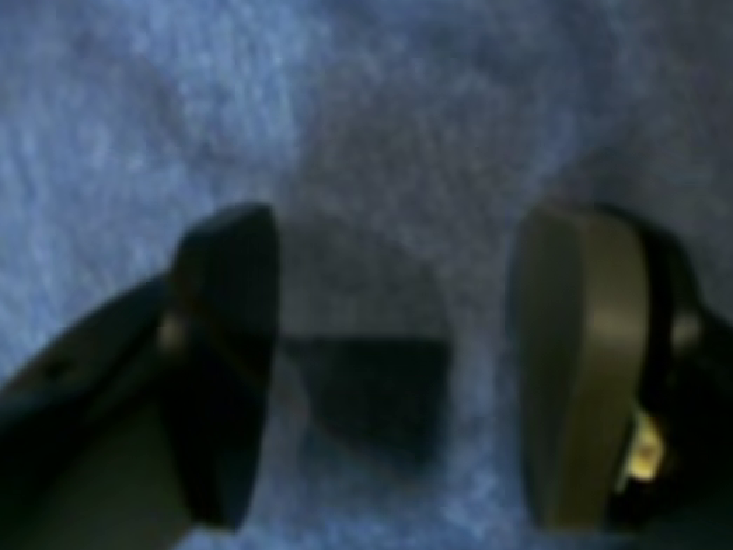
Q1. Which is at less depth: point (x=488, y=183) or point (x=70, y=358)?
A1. Point (x=70, y=358) is nearer.

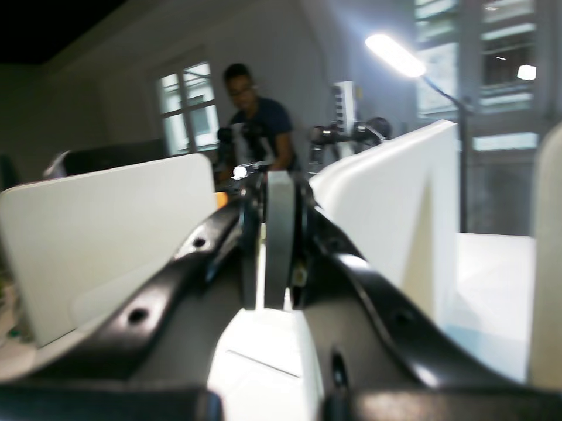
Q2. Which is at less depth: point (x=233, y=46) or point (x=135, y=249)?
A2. Point (x=135, y=249) is nearer.

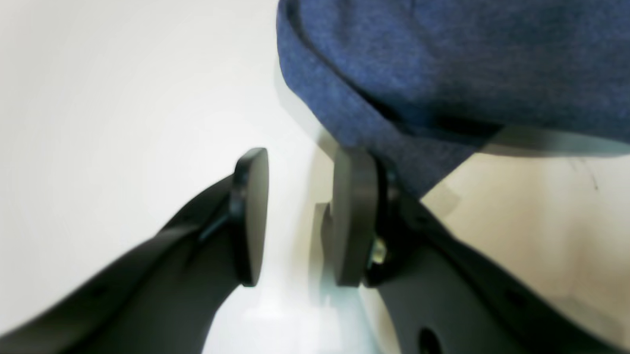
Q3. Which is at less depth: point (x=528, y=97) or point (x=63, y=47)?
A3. Point (x=528, y=97) is nearer.

